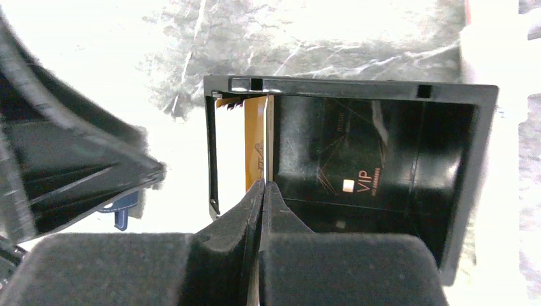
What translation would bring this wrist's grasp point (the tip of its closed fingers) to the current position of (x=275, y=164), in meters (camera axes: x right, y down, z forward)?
(0.006, -0.007, 0.100)

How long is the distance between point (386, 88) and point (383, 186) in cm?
11.5

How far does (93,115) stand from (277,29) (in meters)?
0.153

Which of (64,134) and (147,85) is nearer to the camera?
(64,134)

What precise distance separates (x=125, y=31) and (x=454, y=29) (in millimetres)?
270

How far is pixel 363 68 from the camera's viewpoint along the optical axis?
0.216 metres

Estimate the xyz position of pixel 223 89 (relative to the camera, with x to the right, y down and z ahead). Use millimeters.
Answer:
(-33, -39, 174)

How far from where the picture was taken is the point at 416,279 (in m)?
0.030

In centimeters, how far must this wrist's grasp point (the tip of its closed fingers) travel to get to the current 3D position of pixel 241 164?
5.2

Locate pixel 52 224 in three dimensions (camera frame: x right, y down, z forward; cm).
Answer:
(-11.8, 3.8, 14.4)

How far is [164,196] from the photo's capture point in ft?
0.943

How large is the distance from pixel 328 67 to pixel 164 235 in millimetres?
211

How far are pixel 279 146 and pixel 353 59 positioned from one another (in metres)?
0.093

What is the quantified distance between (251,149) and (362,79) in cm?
10.5

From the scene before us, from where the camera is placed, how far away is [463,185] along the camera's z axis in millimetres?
151

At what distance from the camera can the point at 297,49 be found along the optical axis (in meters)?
0.223

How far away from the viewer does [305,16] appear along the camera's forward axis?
8.47 inches

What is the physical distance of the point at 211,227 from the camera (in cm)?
8.4

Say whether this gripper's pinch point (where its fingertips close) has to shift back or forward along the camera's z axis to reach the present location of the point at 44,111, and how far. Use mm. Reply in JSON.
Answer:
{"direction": "back", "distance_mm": 27}

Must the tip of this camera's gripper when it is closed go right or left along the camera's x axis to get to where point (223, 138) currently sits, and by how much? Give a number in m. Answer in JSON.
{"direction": "left", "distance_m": 0.031}

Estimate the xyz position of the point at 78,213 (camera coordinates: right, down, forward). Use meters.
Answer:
(-0.111, 0.035, 0.155)

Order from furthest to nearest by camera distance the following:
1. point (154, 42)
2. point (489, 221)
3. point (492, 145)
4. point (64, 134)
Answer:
point (154, 42) > point (489, 221) > point (492, 145) > point (64, 134)

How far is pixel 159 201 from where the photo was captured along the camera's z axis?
29.0cm

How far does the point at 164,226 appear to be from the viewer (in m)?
0.298

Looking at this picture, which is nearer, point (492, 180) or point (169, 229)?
point (492, 180)

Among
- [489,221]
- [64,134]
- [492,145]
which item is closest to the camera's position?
[64,134]
